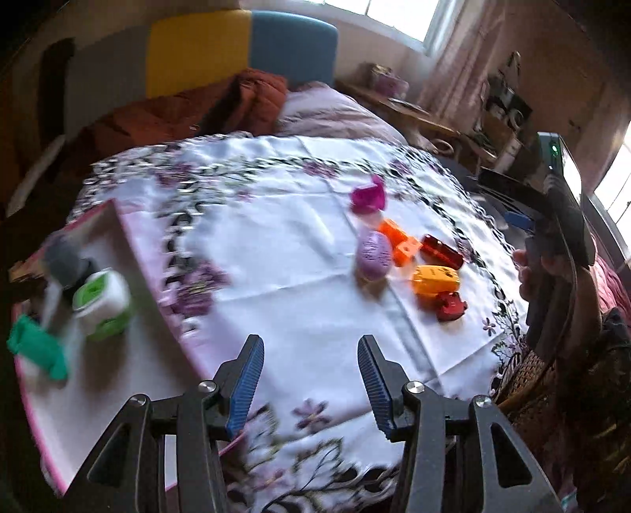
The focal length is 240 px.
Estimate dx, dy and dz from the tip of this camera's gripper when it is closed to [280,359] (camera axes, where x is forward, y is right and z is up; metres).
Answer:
(0.056, -0.023, -0.032)

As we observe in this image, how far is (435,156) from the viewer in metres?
0.586

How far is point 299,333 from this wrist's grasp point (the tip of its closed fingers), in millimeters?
76

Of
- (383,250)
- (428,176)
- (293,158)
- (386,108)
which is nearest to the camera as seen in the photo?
(383,250)

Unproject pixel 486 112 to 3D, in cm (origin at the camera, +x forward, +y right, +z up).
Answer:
(112.1, 130.2, 120.8)

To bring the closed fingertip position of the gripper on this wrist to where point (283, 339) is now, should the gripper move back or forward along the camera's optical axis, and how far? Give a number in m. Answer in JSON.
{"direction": "forward", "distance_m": 0.067}

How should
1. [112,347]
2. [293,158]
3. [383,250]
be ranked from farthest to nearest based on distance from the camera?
[293,158] → [383,250] → [112,347]

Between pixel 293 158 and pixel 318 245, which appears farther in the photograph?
pixel 293 158

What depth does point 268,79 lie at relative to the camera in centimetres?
53.1

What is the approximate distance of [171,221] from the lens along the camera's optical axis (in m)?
0.246

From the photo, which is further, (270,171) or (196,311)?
(270,171)

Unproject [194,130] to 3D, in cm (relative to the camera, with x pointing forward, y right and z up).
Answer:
(47.7, -28.8, 36.1)

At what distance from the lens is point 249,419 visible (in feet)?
0.497

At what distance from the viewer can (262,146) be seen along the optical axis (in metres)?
0.383

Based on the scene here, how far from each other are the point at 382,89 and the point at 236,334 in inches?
55.68

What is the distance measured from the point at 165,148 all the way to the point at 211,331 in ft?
1.151

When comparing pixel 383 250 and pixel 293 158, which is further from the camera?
pixel 293 158

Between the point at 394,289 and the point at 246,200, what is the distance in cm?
20.8

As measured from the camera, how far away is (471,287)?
0.292 m

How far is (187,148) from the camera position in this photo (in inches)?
13.52

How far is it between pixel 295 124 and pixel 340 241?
45.2cm

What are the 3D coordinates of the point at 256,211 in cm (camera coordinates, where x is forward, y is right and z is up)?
(28.1, -6.5, 7.8)

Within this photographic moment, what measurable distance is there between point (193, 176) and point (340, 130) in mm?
422

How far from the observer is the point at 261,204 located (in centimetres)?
29.0

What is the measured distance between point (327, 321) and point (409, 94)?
5.314ft

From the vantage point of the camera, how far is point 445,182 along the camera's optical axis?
486 millimetres

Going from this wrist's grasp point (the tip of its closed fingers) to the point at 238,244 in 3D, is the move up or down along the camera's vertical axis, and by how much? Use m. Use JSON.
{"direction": "up", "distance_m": 0.068}
